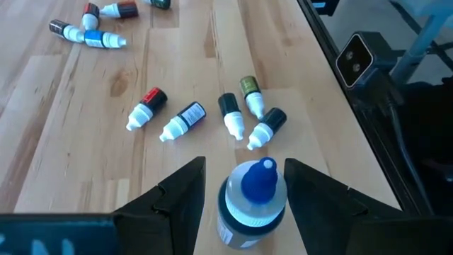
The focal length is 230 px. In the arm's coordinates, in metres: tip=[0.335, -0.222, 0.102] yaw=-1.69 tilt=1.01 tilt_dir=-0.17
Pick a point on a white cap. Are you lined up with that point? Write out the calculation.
White cap: pixel (262, 134)
Where the gripper would land, going straight down: (233, 223)
Error right in the picture ~ 0.026 m
Error up in the picture ~ 0.073 m
Picture right, in the arm's axes = (cos(yaw), sin(yaw)) = (cos(-1.69), sin(-1.69)) = (-0.119, -0.993)
Picture up, in the arm's axes = (-sin(yaw), cos(yaw)) = (0.993, -0.119)
Move = error right * picture right + error up * picture up = 0.026 * (-0.119, -0.993) + 0.073 * (0.993, -0.119) = (0.069, -0.035) m
New position = tip + move = (0.335, -0.222) + (0.069, -0.035) = (0.404, -0.257) m
Length of the move = sqrt(0.069**2 + (-0.035)**2) = 0.077 m
Lined up (within 0.02 m)? 0.077 >= 0.02, so no
